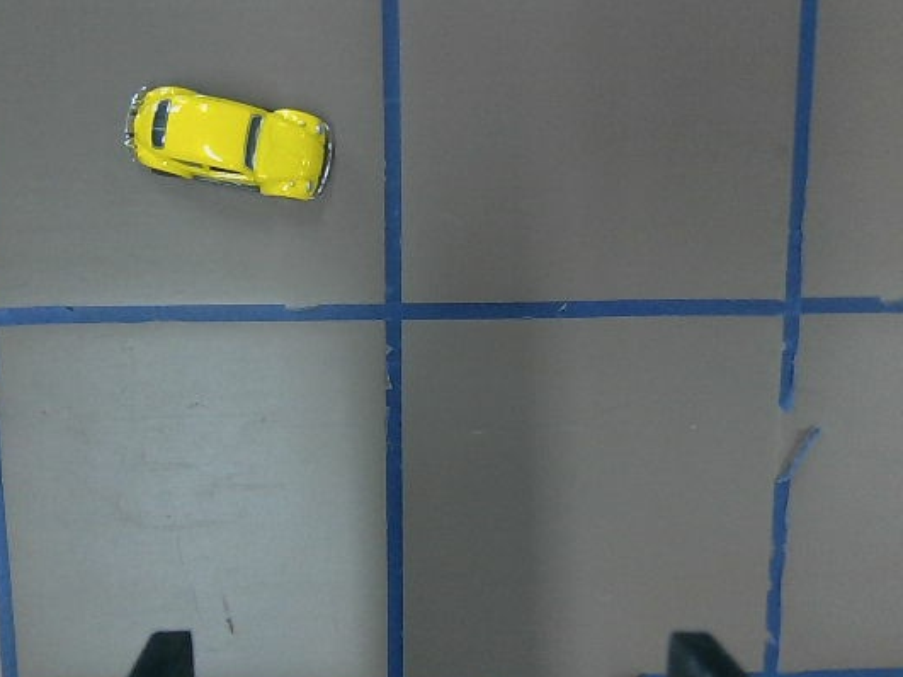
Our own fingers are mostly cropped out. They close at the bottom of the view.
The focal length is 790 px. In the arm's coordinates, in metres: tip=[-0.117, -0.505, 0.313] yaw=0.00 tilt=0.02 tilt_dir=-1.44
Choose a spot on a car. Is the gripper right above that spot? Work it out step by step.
Car: at (186, 135)
Spot straight below the gripper: (383, 399)
Error right in the image: about -0.110 m
Error up in the image: about 0.153 m
Image right, in the arm's axes = (cos(yaw), sin(yaw)) = (cos(0.00), sin(0.00)) = (1.000, 0.000)
Image up, in the arm's axes = (-sin(yaw), cos(yaw)) = (0.000, 1.000)
Move = error right * image right + error up * image up = -0.110 * (1.000, 0.000) + 0.153 * (0.000, 1.000) = (-0.110, 0.153) m
New position = tip + move = (-0.117, -0.505) + (-0.110, 0.153) = (-0.227, -0.352) m
Length of the move = sqrt((-0.110)^2 + 0.153^2) = 0.188 m
Lined up (within 0.02 m)? 0.188 >= 0.02, so no
